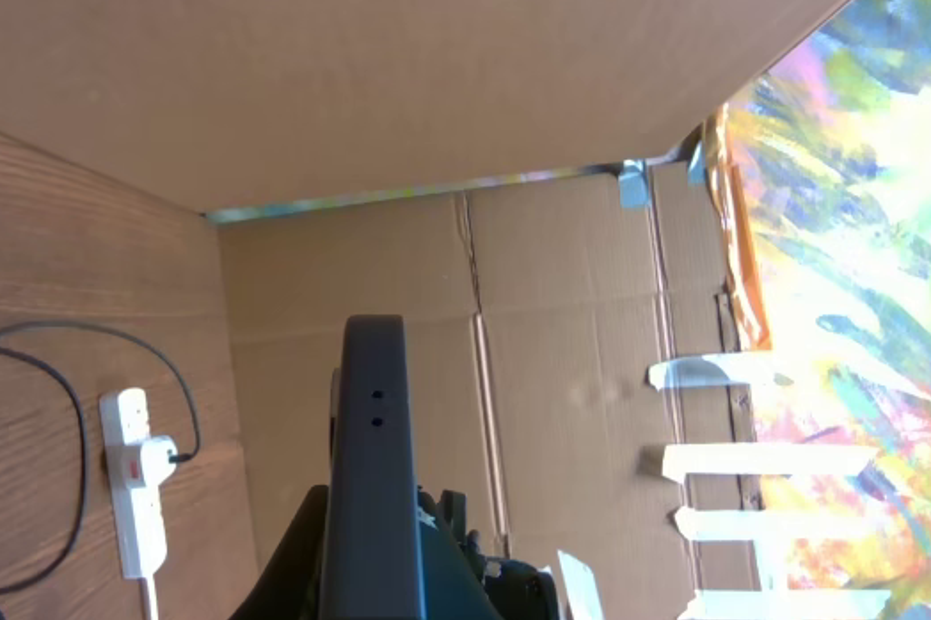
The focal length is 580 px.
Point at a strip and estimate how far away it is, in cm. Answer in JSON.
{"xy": [743, 459], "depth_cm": 93.3}
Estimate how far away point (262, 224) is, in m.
1.02
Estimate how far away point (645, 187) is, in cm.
95.0
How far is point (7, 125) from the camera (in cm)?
51.9
